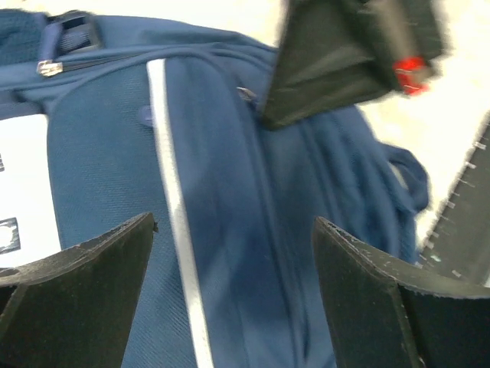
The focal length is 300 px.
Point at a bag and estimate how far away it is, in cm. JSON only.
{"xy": [148, 103], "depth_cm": 19.9}
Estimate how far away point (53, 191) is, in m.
0.201
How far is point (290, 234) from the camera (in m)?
0.198
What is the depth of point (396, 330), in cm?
6.6
